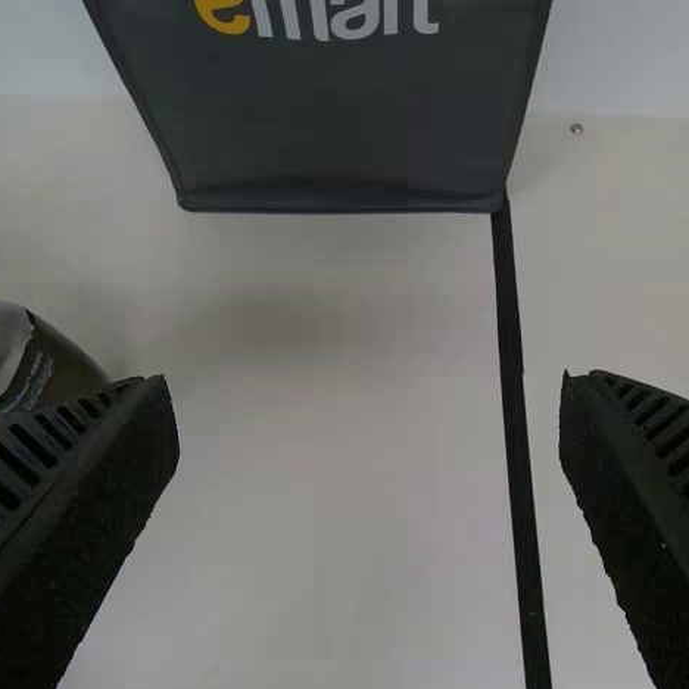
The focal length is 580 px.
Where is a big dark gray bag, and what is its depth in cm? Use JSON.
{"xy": [278, 103], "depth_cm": 41.6}
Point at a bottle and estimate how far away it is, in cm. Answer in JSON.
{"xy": [6, 364], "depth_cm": 29.9}
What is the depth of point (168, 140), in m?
0.451
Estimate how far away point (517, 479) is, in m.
0.436
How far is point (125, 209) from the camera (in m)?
0.522
